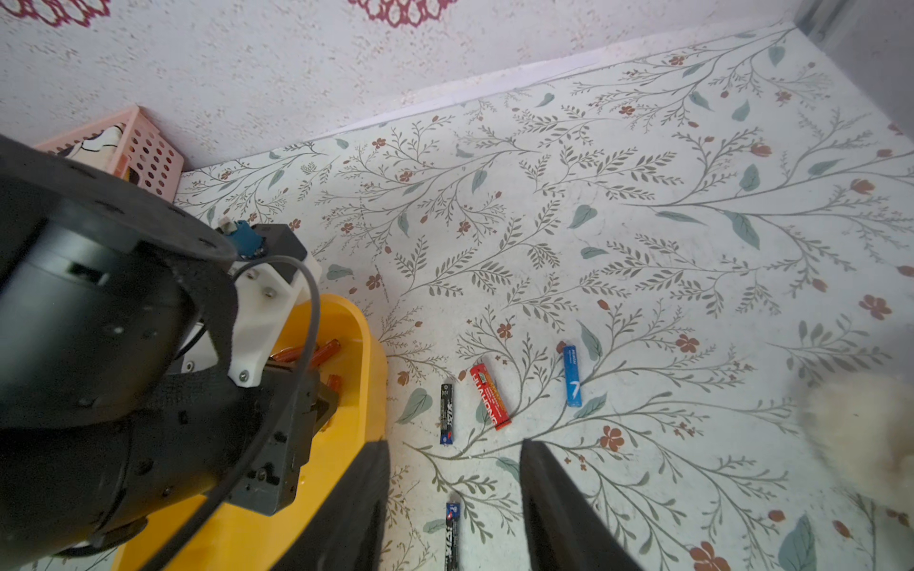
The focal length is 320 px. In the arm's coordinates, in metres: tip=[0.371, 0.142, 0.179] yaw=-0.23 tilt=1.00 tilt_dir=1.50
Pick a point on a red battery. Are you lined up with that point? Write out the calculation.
Red battery: at (483, 379)
Going straight down, the gripper lands at: (507, 470)
Offset right in the picture: about -0.013 m
Offset up in the picture: about 0.059 m
Picture right, in the arm's axes = (cos(yaw), sin(yaw)) = (cos(-0.23), sin(-0.23)) = (0.974, -0.228)
Picture up, in the arm's axes = (-sin(yaw), cos(yaw)) = (0.228, 0.974)
Move = offset right * picture right + offset up * picture up = -0.013 * (0.974, -0.228) + 0.059 * (0.228, 0.974) = (0.001, 0.060) m
Goal = tip + move = (0.371, 0.142) + (0.001, 0.060) = (0.372, 0.202) m
Distance to move = sqrt(0.001^2 + 0.060^2) = 0.060 m
Lined up (within 0.02 m)? 0.060 >= 0.02, so no
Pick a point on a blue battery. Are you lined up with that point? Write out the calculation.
Blue battery: at (572, 381)
Going straight down, the gripper lands at: (507, 470)
Offset right in the picture: about 0.055 m
Offset up in the picture: about 0.055 m
Picture right, in the arm's axes = (cos(yaw), sin(yaw)) = (cos(-0.23), sin(-0.23)) = (0.974, -0.228)
Picture up, in the arm's axes = (-sin(yaw), cos(yaw)) = (0.228, 0.974)
Move = offset right * picture right + offset up * picture up = 0.055 * (0.974, -0.228) + 0.055 * (0.228, 0.974) = (0.066, 0.041) m
Goal = tip + move = (0.371, 0.142) + (0.066, 0.041) = (0.437, 0.183) m
Distance to move = sqrt(0.066^2 + 0.041^2) = 0.078 m
Lined up (within 0.02 m)? 0.078 >= 0.02, so no
